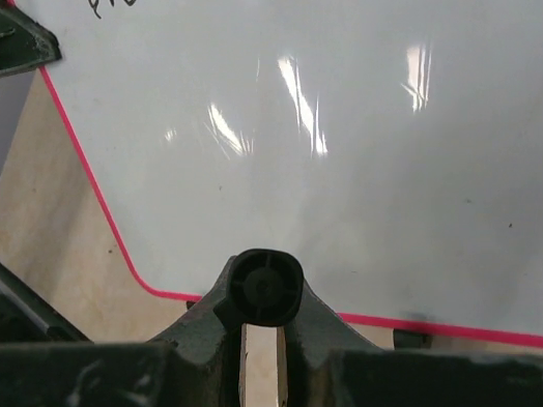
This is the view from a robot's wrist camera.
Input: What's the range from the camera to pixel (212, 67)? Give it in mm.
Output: Close to 210 mm.
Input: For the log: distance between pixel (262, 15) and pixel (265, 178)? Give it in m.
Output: It comes to 0.079 m.
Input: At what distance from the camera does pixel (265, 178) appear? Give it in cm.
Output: 21.6 cm or so.
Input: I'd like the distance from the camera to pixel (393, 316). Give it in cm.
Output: 20.1 cm, roughly.
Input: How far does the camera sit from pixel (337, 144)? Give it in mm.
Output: Estimated at 184 mm.
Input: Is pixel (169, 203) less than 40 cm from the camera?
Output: Yes.
